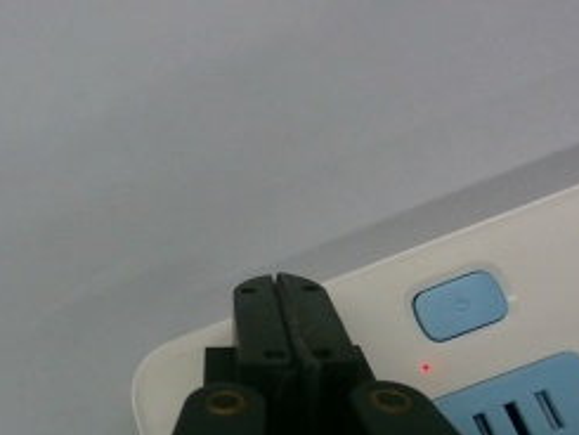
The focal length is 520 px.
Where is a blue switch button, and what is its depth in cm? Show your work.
Position in the image: (459, 306)
Opposite edges: (419, 320), (501, 290)
Apparent size = √((501 − 419)² + (320 − 290)²) = 87 px
Actual size ≈ 1.8 cm
Distance = focal length × actual size ÷ apparent size = 520 × 1.8 ÷ 87 = 10.8 cm
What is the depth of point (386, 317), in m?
0.109
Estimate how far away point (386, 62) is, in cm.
15.9
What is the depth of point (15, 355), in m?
0.154
